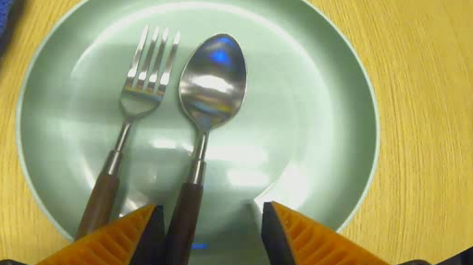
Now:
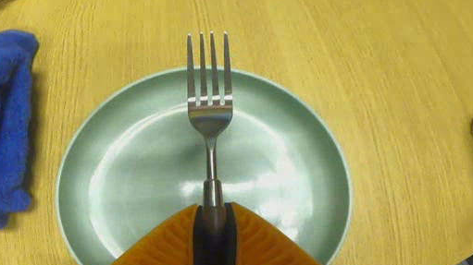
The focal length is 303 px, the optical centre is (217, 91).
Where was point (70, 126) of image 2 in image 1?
[59, 15]
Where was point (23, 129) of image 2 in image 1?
[3, 7]
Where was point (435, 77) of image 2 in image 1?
[452, 54]
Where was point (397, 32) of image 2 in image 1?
[420, 5]
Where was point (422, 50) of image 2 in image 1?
[442, 27]
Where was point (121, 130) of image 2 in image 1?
[117, 27]
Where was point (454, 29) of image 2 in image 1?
[471, 20]
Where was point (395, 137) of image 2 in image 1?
[412, 99]
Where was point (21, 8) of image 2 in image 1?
out of view
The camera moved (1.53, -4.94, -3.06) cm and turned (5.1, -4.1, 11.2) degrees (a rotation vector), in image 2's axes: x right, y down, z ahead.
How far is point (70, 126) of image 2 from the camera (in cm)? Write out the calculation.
Match in image 1: (59, 15)
Lens distortion: too large to triangulate
Depth ~ 21.9 cm
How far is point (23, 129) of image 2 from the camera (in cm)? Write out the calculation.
Match in image 1: (3, 7)
Lens distortion: too large to triangulate
Depth ~ 17.8 cm
